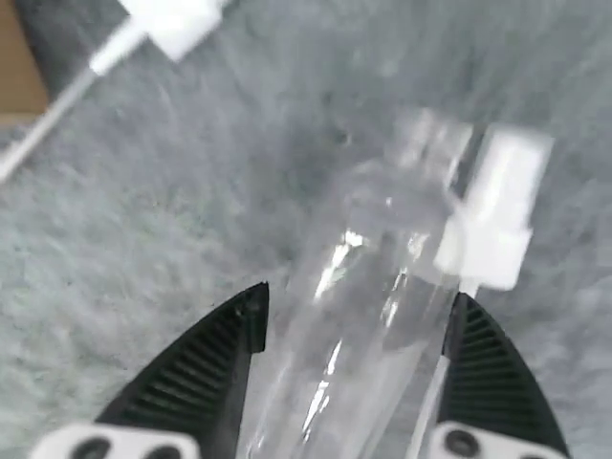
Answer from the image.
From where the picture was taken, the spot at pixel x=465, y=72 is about 122 mm away.
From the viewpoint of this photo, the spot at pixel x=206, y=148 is 130 mm away.
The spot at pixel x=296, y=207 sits 135 mm from the camera.
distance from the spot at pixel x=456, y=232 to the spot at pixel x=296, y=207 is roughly 51 mm
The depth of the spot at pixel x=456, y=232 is 135 mm.
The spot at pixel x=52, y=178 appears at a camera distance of 134 mm.
